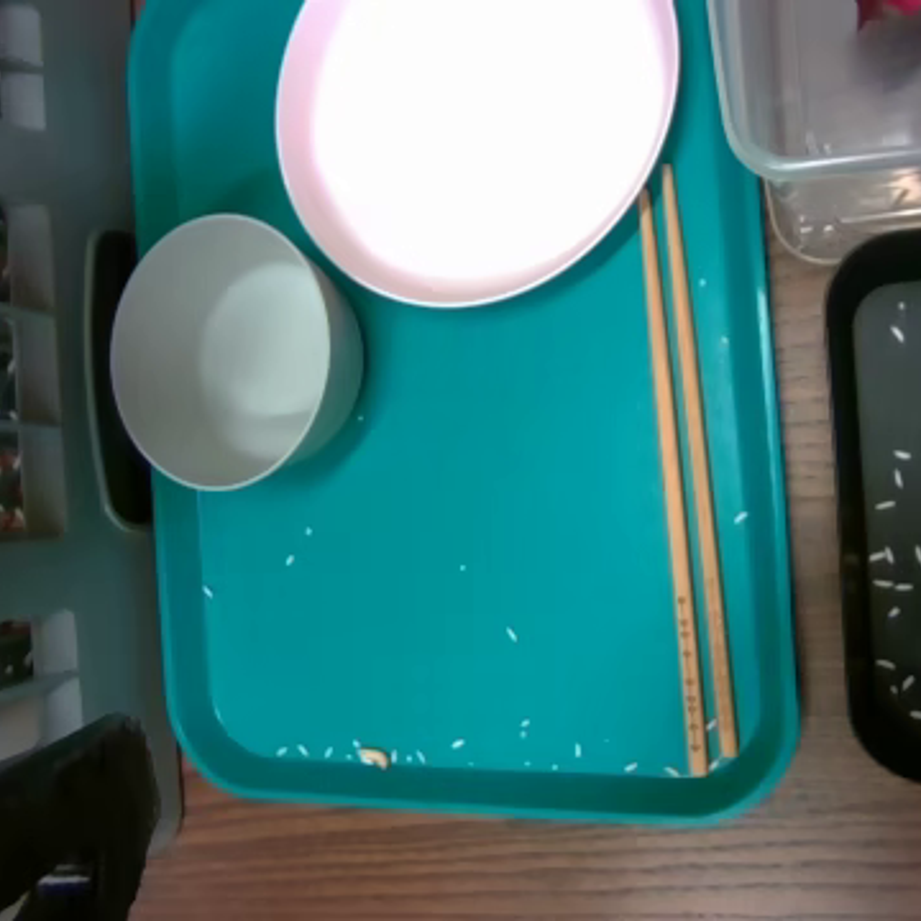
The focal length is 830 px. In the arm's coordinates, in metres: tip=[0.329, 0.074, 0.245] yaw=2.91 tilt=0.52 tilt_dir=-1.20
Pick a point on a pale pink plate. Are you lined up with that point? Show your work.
Pale pink plate: pixel (479, 111)
Going straight down, the gripper lands at: (742, 541)
Error right in the picture ≈ -0.114 m
Error up in the picture ≈ 0.184 m
Picture right, in the arm's axes = (cos(yaw), sin(yaw)) = (cos(2.91), sin(2.91)) = (-0.973, 0.230)
Picture up, in the arm's axes = (-sin(yaw), cos(yaw)) = (-0.230, -0.973)
Move = error right × picture right + error up × picture up = -0.114 × (-0.973, 0.230) + 0.184 × (-0.230, -0.973) = (0.069, -0.205) m
Target = tip + move = (0.329, 0.074) + (0.069, -0.205) = (0.398, -0.131) m
Distance to move = √(0.069² + (-0.205)²) = 0.216 m
Lined up (within 0.02 m)? 0.216 ≥ 0.02, so no
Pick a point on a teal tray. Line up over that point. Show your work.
Teal tray: pixel (415, 592)
Going straight down, the gripper lands at: (742, 541)
Error right in the picture ≈ -0.145 m
Error up in the picture ≈ -0.030 m
Picture right, in the arm's axes = (cos(yaw), sin(yaw)) = (cos(2.91), sin(2.91)) = (-0.973, 0.230)
Picture up, in the arm's axes = (-sin(yaw), cos(yaw)) = (-0.230, -0.973)
Move = error right × picture right + error up × picture up = -0.145 × (-0.973, 0.230) + (-0.030) × (-0.230, -0.973) = (0.148, -0.004) m
Target = tip + move = (0.329, 0.074) + (0.148, -0.004) = (0.477, 0.070) m
Distance to move = √(0.148² + (-0.004)²) = 0.148 m
Lined up before the move (within 0.02 m)? 0.148 ≥ 0.02, so no
